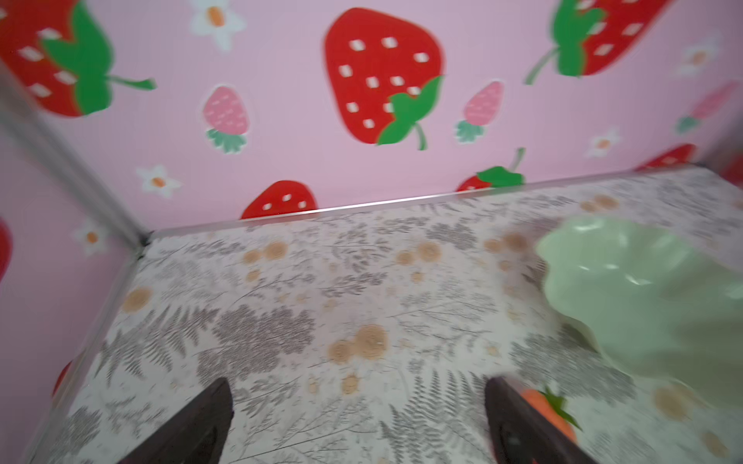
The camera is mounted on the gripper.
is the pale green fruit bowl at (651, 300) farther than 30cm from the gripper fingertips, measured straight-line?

yes

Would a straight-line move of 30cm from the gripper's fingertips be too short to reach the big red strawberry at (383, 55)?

yes

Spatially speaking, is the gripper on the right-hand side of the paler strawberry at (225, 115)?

yes

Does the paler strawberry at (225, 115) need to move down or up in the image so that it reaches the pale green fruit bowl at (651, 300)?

down

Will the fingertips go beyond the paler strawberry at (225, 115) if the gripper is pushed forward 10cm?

no

